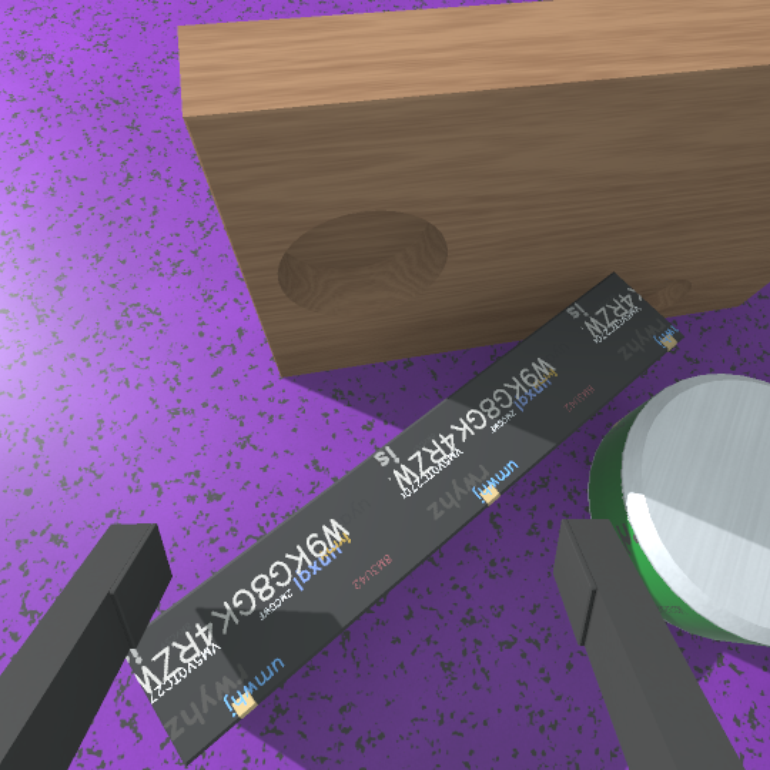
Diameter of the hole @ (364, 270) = 4.9 centimetres
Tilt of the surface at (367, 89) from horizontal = 0 deg
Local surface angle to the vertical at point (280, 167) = 0 deg
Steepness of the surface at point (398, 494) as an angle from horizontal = 0 deg
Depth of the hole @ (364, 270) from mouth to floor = 1.9 centimetres
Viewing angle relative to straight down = 23 deg
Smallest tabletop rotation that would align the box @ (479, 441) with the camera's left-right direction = 38 deg
